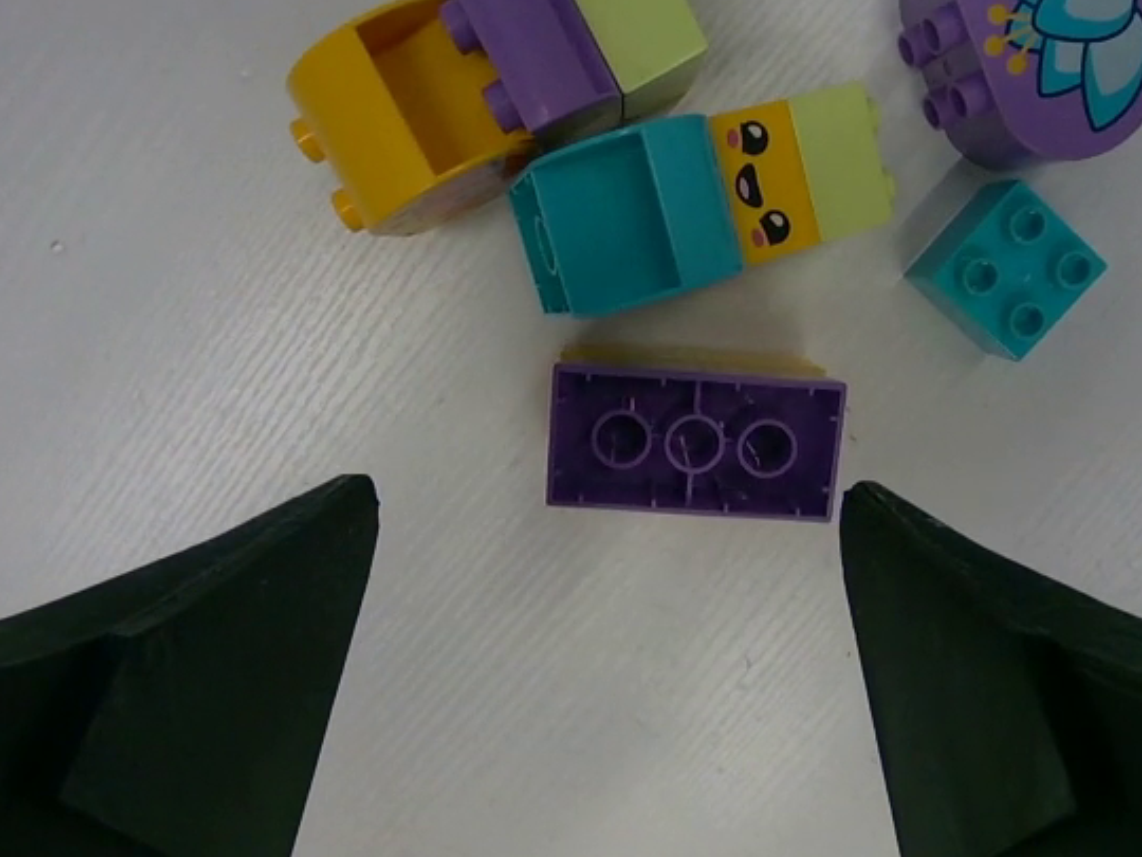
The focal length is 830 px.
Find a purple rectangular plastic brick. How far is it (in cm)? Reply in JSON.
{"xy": [694, 443], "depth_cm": 18.4}
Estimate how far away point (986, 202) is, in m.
0.200
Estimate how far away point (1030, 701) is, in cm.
7.7
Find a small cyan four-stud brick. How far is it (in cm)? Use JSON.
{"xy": [1005, 267], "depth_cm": 19.7}
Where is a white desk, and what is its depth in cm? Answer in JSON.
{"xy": [176, 348], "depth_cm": 21.4}
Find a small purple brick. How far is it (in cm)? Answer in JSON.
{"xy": [525, 34], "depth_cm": 14.5}
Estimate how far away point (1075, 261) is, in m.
0.196
